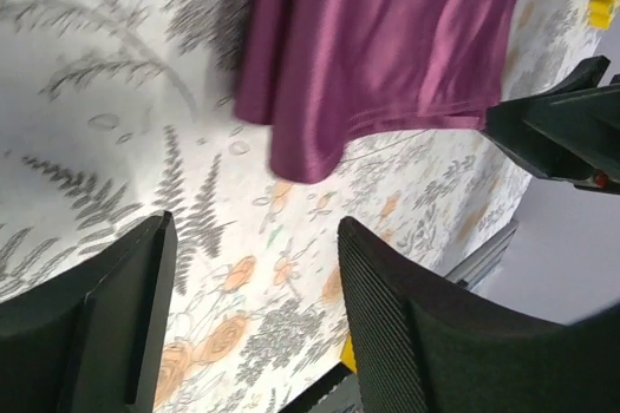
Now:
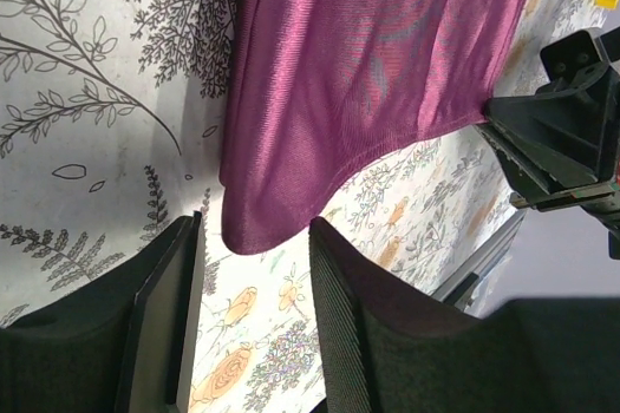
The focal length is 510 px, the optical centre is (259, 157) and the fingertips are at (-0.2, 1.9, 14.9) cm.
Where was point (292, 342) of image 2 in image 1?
[285, 320]
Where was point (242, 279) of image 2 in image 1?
[243, 247]
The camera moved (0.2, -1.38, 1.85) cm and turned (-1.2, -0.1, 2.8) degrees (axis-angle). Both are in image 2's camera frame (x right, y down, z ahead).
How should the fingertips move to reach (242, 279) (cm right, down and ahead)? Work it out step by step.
Match in image 1: (243, 247)
Lens distortion: small
With the camera's turn undone = (243, 247) rotated by (1.2, 0.1, -2.8) degrees = (248, 237)
Shift in y = 237 - 279 = -42 px
Pixels from centre = 237 - 157 = 80 px
Depth = (focal length · move down - pixels from centre · move ahead) / shift = (510 · (-1.38) - 80 · 1.85) / (-42) = (-703.8 - 148) / (-42) = -851.8 / (-42) = 20.3 cm
Right of the camera = (x - centre x) · depth / focal length = (242 - 259) · 20.3 / 510 = -0.7 cm
Down from the camera = (y - centre y) · depth / focal length = (279 - 157) · 20.3 / 510 = 4.9 cm
Offset = (right, down, depth) - fingertips = (-0.7, 4.9, 20.3) - (-0.2, 1.9, 14.9) = (-0.5, 3.0, 5.4) cm
Between the fingers? no
